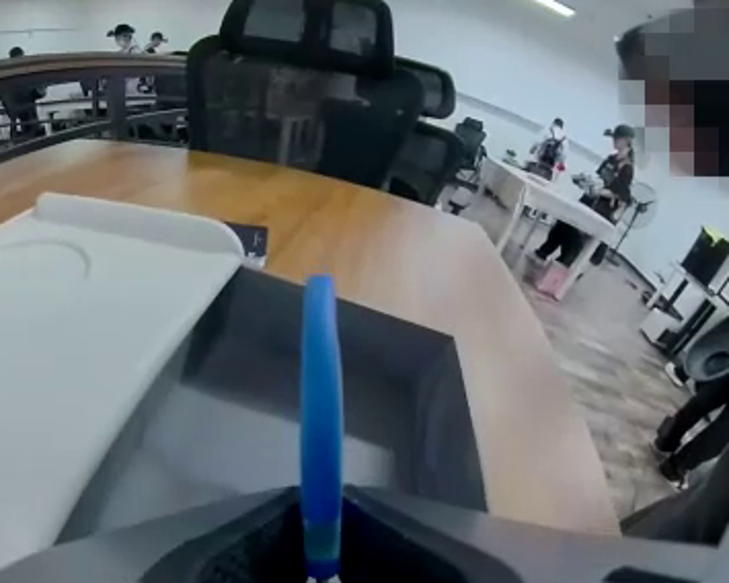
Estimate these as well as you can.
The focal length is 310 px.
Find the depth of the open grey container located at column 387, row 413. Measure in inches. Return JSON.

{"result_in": 6.7}

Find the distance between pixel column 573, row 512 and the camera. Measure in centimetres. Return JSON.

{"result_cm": 15.1}

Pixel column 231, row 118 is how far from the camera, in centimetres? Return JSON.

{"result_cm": 62.6}

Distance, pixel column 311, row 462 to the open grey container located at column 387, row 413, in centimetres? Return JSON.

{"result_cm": 9.3}

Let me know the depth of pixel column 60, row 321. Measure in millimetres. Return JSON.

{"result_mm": 82}

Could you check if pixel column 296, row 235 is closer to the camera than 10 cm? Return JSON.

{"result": false}

